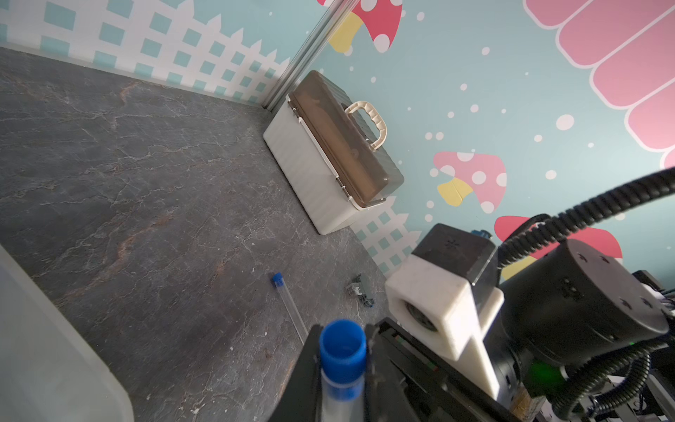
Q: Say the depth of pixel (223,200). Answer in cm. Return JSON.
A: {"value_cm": 42}
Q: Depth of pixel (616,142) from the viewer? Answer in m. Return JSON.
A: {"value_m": 0.48}
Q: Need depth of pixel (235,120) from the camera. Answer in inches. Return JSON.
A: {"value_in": 23}
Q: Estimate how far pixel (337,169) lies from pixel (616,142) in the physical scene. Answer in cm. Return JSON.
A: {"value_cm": 58}
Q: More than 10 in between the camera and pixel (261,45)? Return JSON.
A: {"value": true}
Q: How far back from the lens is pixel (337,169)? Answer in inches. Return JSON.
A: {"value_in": 20}
